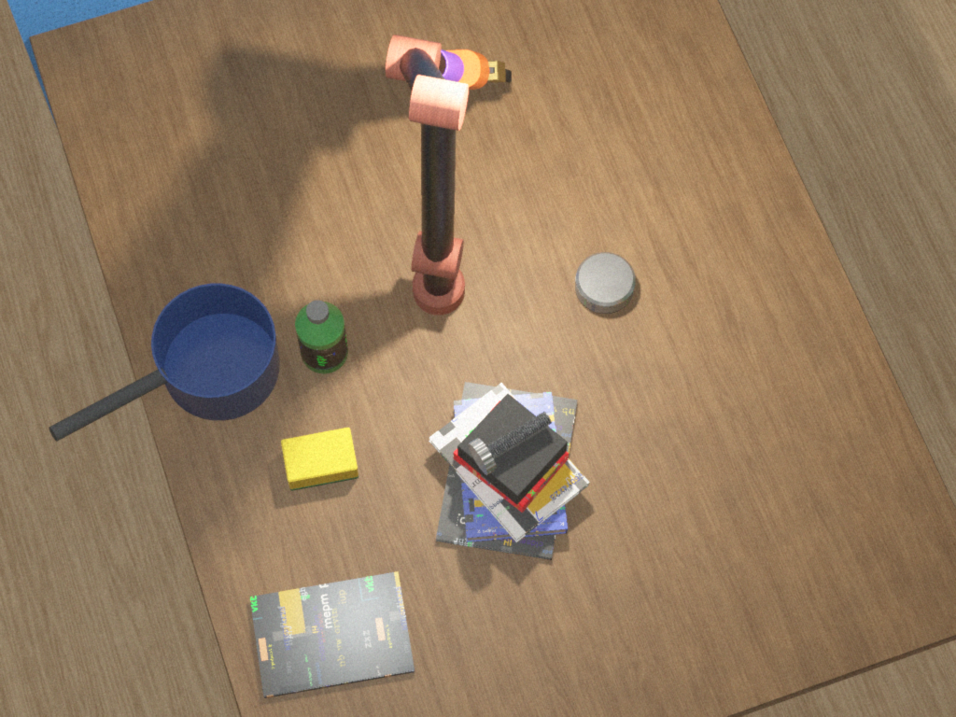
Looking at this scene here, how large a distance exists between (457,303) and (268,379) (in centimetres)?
29.4

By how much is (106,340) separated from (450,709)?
56.43 inches

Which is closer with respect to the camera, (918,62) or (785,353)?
(785,353)

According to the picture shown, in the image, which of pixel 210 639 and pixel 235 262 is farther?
pixel 210 639

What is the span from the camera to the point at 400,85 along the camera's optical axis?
3.001 m

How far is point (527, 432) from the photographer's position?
2642mm

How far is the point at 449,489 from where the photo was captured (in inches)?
108.13

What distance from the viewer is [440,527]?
2726 millimetres

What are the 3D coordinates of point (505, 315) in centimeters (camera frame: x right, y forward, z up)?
(3.9, 285.7, 6.2)

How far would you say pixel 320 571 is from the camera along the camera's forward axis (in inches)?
106.73

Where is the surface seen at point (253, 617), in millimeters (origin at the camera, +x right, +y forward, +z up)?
(-300, 2677, -346)

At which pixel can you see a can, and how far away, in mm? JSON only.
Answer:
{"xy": [605, 283], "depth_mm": 2839}

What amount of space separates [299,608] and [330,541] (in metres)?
0.104

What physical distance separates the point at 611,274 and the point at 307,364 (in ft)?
1.472

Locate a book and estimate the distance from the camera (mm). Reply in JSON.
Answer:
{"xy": [331, 635], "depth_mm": 2668}

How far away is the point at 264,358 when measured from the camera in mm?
2826

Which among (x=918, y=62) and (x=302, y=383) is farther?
(x=918, y=62)

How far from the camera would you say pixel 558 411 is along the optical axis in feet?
9.157

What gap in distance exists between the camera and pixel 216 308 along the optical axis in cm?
283.6
